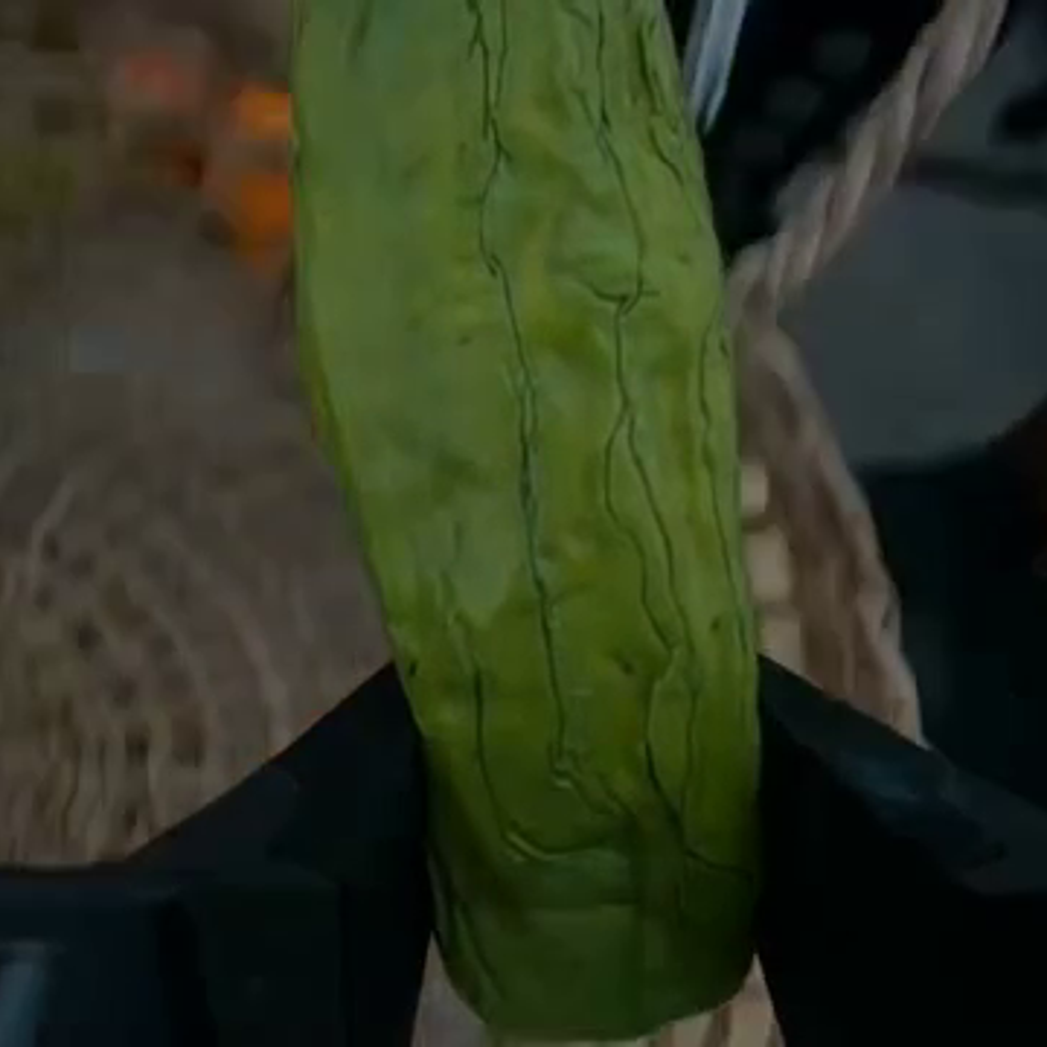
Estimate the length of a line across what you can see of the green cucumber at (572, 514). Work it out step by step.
True size ≈ 3.6 cm
Edge pixels: (359, 530), (739, 503)
Apparent size = sqrt((739 - 359)^2 + (530 - 503)^2) = 381 px
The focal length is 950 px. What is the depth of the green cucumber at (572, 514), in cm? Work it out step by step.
Depth = focal length * true size / apparent size = 950 * 3.6 / 381 = 9.0 cm
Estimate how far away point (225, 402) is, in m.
0.35
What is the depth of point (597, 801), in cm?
8.5
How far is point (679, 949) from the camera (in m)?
0.09
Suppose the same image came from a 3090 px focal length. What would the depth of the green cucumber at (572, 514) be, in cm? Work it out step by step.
Depth = focal length * true size / apparent size = 3090 * 3.6 / 381 = 29.2 cm
